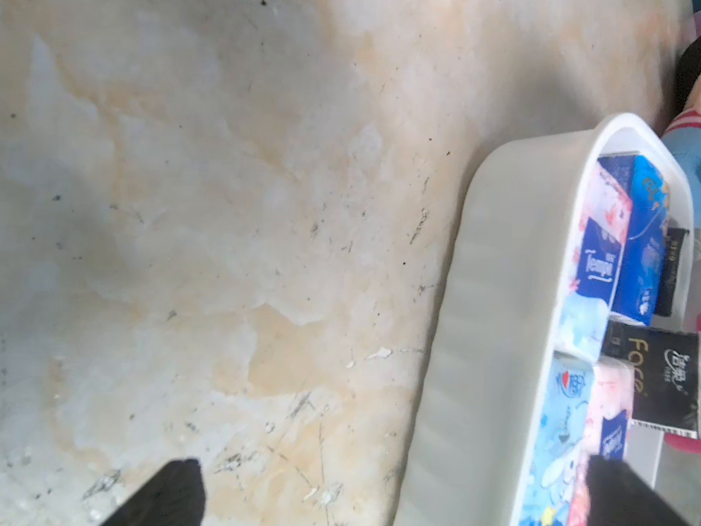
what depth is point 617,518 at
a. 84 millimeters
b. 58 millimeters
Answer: a
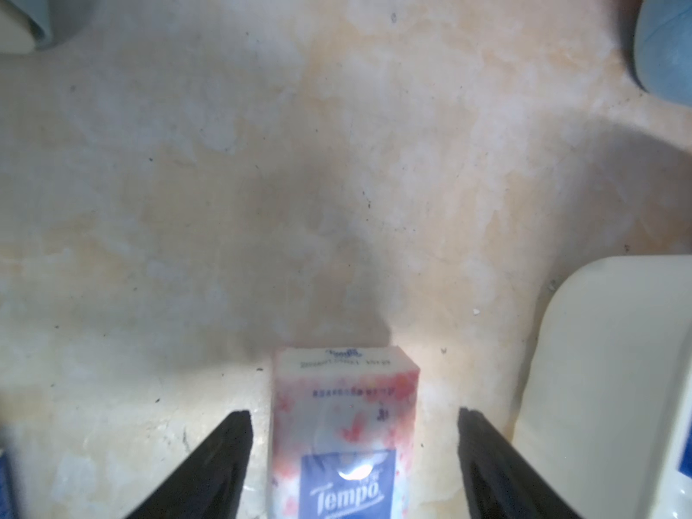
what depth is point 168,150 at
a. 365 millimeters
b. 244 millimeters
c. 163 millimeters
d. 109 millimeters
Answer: d
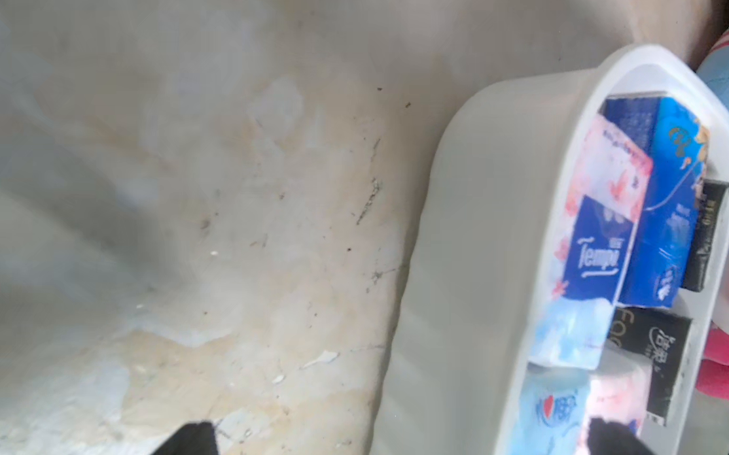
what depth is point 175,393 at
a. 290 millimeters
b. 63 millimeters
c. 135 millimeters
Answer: c
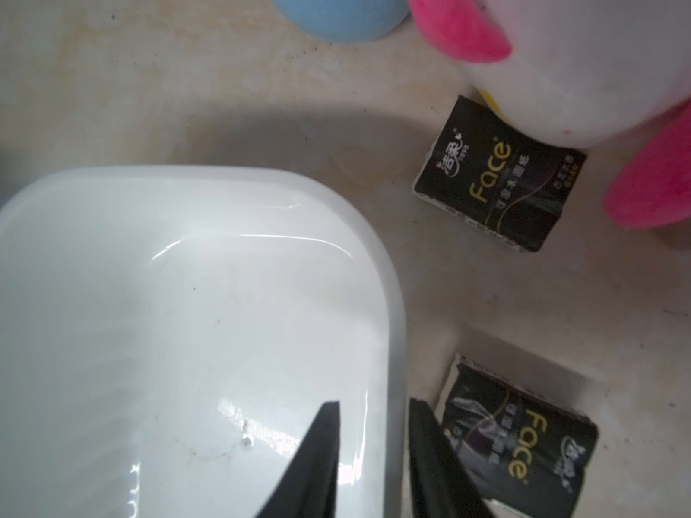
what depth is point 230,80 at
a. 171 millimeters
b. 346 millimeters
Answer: a
